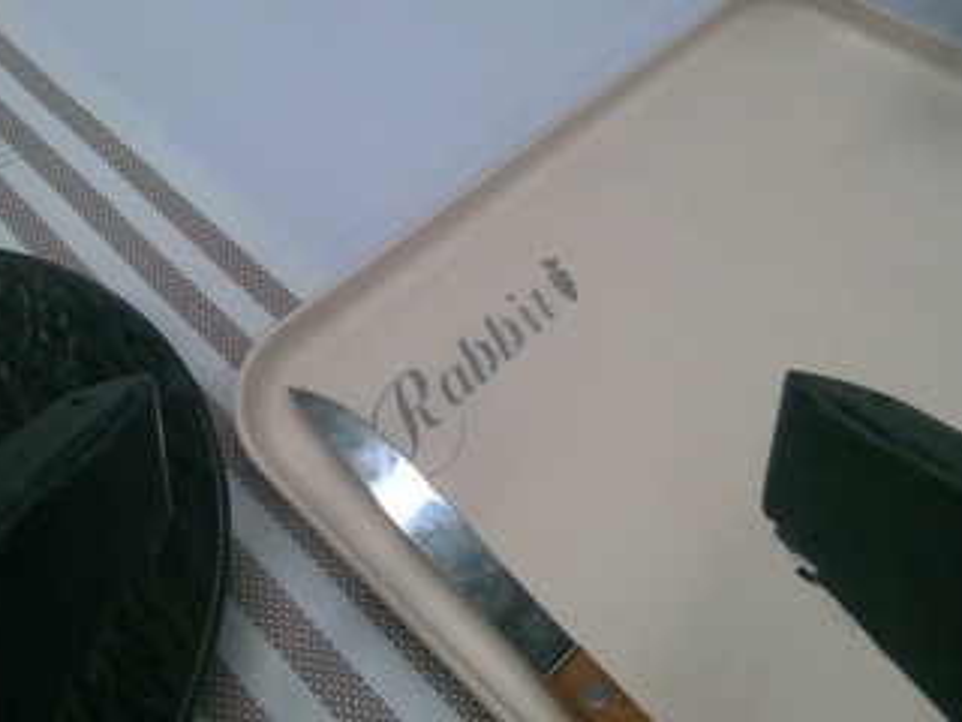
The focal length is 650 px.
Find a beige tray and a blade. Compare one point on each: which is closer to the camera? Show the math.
Beige tray: at (771, 203), depth ≈ 26.5 cm
Blade: at (413, 503), depth ≈ 18.7 cm
Compare the depths: 18.7 < 26.5
Closer: blade
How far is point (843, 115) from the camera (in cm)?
29.9
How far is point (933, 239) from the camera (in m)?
0.260
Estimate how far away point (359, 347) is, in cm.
21.5
